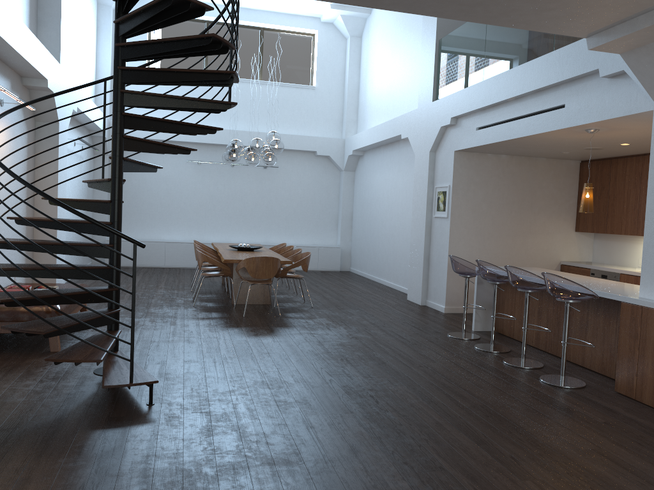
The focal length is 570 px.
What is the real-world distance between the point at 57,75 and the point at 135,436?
5.96m

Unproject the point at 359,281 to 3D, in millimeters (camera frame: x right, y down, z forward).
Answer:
(710, 795, 12471)

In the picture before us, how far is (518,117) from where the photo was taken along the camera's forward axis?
23.1ft

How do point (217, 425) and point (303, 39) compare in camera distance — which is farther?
point (303, 39)

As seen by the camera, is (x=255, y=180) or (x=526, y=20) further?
(x=255, y=180)

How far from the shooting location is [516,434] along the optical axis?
3.91m

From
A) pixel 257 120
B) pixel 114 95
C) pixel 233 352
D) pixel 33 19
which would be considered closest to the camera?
pixel 114 95

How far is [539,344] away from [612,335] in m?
1.17

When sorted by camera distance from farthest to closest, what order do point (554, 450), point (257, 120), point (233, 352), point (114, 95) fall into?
1. point (257, 120)
2. point (233, 352)
3. point (114, 95)
4. point (554, 450)

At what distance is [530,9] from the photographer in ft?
13.4

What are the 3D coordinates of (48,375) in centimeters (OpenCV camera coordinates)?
(-233, 109, 474)

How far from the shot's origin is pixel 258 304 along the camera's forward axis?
28.7ft

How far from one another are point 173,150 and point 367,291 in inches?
242

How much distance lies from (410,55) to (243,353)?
752 centimetres

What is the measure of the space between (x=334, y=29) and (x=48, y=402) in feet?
40.6

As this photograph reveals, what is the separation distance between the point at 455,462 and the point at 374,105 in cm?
1065

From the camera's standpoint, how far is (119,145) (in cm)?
478

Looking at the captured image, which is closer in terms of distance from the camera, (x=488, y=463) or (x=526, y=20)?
(x=488, y=463)

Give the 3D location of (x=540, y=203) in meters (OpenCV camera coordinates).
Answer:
(3.42, -0.66, 9.07)

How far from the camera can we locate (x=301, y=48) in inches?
571

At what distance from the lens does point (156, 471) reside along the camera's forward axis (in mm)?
3121

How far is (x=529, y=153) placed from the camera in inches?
336

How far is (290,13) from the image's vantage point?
45.8 ft
